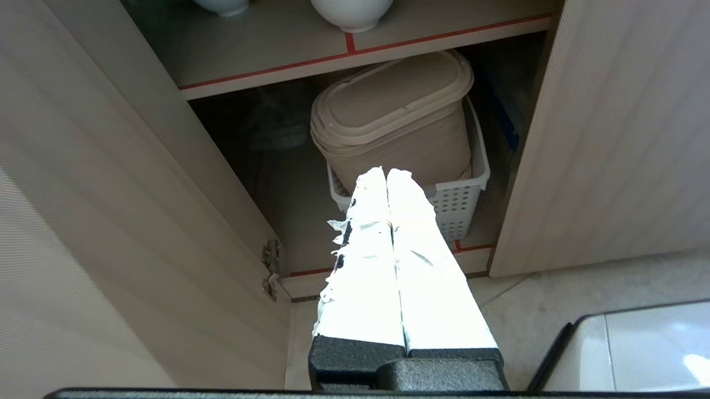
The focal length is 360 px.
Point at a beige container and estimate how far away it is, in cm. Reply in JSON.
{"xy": [388, 121], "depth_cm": 50.6}
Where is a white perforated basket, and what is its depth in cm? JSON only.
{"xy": [452, 195], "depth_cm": 60.1}
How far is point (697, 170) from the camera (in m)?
0.474
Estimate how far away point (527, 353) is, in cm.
66.5
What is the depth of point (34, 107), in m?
0.270
